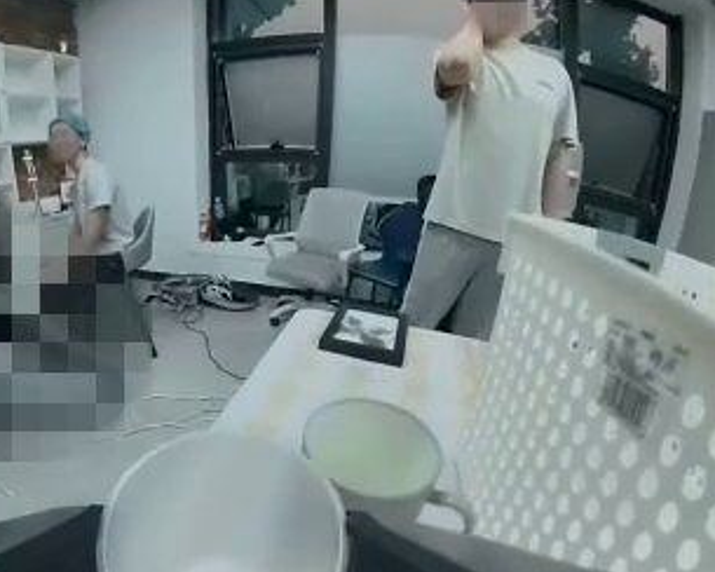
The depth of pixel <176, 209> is 101.8 in.
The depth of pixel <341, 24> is 96.5 in.
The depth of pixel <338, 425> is 8.1 in.
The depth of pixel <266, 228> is 119.2 in.
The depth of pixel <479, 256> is 47.4 in.
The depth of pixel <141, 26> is 84.4 in.
